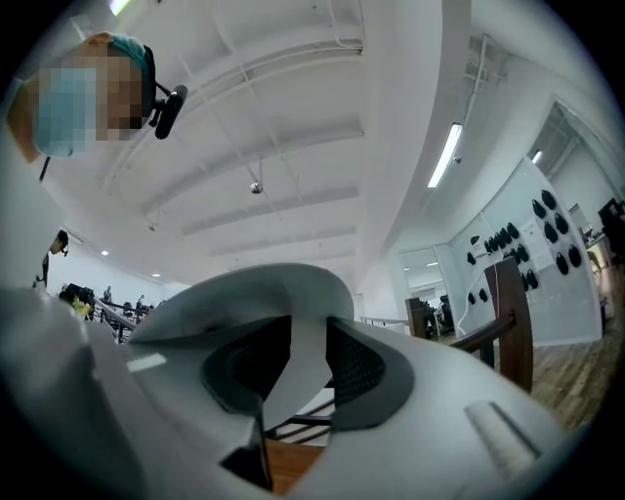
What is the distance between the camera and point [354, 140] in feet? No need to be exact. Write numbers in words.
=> seven feet
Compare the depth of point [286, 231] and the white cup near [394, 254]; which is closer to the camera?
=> not found
